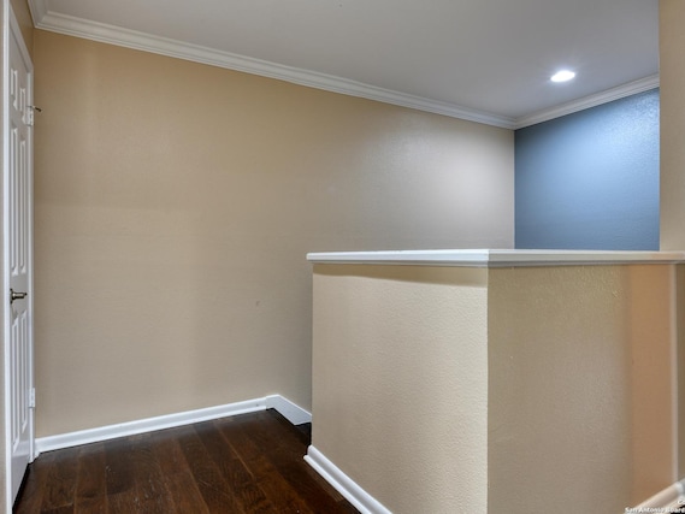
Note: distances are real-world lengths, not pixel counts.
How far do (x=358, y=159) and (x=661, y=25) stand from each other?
1.96m

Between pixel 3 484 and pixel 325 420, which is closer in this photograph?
pixel 3 484

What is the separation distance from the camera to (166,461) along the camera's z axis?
2148mm

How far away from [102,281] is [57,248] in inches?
11.3

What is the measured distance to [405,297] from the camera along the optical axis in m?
1.53

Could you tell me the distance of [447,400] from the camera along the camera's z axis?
1.34 metres

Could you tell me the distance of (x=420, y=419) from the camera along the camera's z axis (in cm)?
145

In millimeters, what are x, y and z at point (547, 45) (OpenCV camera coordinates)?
(1282, -1327, 2602)

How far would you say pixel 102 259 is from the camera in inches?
94.8

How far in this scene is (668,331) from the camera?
5.59ft

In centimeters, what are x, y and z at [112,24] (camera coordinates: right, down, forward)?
(-130, -131, 235)

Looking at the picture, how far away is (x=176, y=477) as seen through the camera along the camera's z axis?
2.00 metres

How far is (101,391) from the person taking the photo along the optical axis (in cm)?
240

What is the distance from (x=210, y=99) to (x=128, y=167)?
68cm

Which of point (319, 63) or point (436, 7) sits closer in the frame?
point (436, 7)

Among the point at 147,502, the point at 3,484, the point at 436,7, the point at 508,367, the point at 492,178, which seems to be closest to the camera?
the point at 508,367

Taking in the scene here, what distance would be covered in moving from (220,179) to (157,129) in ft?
1.55

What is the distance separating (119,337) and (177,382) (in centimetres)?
44

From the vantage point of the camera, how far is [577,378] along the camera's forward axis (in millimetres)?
1384

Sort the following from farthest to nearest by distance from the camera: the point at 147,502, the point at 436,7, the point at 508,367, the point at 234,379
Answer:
1. the point at 234,379
2. the point at 436,7
3. the point at 147,502
4. the point at 508,367

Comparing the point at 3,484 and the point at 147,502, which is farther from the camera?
the point at 147,502

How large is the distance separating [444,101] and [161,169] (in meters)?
2.41

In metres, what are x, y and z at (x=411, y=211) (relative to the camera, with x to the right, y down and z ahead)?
(0.59, -0.39, 3.57)
